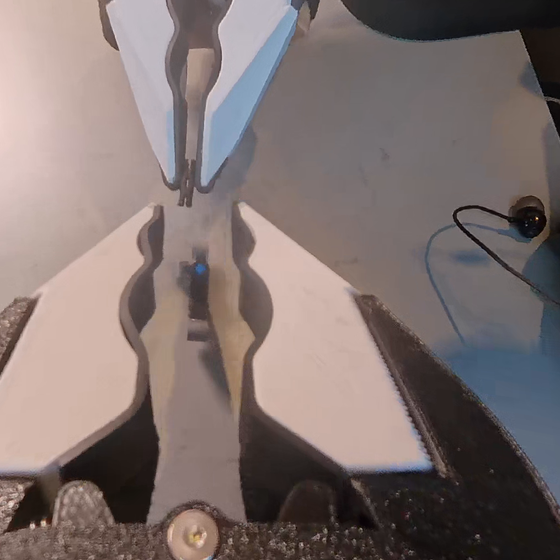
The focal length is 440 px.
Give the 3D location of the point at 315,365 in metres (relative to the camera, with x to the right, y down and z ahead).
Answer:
(0.005, 0.015, 0.083)

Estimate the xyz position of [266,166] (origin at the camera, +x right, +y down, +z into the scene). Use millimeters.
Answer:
(-9, -59, 226)

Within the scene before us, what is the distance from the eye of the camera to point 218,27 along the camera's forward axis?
0.451 ft

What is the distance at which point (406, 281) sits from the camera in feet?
0.711

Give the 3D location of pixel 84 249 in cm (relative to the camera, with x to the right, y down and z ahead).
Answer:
(-8.8, -1.4, 18.5)

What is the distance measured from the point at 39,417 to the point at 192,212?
150 mm

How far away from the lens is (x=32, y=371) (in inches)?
2.86

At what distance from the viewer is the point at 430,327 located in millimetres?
210

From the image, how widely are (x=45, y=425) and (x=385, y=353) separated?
60mm

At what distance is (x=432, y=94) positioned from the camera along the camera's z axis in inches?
10.77

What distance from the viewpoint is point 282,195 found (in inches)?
8.70

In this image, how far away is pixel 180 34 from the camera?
0.455 ft

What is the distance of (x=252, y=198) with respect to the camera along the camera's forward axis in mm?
217

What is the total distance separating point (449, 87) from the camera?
27.9 cm
